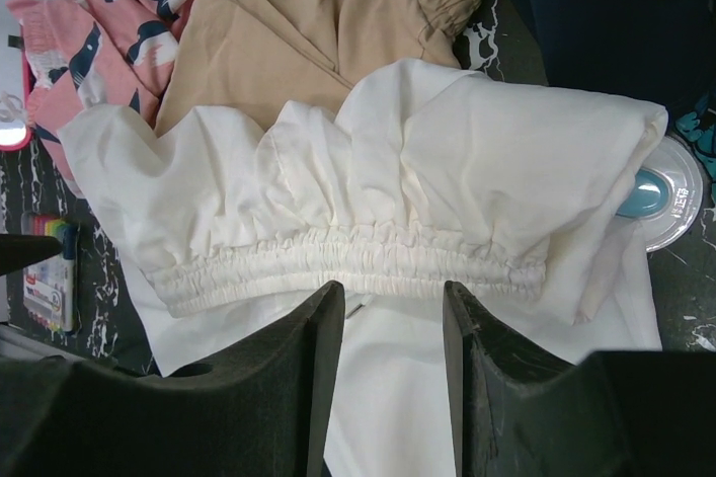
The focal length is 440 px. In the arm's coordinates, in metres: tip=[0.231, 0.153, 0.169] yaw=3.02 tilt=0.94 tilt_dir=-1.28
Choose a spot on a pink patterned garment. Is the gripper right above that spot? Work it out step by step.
Pink patterned garment: at (99, 33)
Spot straight below the gripper: (466, 269)
Gap right in the image ≈ -0.352 m
Gap up in the image ≈ 0.191 m
Image right, in the arm's axes = (cos(yaw), sin(yaw)) = (cos(3.02), sin(3.02)) = (-0.993, 0.121)
Image up, in the arm's axes = (-sin(yaw), cos(yaw)) = (-0.121, -0.993)
Move = gap right × image right + gap up × image up = -0.352 × (-0.993, 0.121) + 0.191 × (-0.121, -0.993) = (0.326, -0.232) m
Goal = tip + move = (0.231, 0.153) + (0.326, -0.232) = (0.557, -0.079) m
Distance to move = √(0.326² + (-0.232)²) = 0.400 m
Lined up (within 0.02 m)? 0.400 ≥ 0.02, so no
